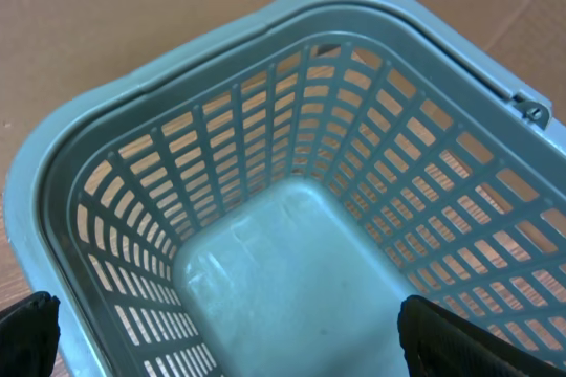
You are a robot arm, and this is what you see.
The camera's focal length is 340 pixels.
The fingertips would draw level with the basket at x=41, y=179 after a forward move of 3.4 in.
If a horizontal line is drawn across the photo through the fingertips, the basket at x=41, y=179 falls above it.
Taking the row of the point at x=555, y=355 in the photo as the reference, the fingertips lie above it.
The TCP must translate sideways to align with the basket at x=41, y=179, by 3.9 in to the left.
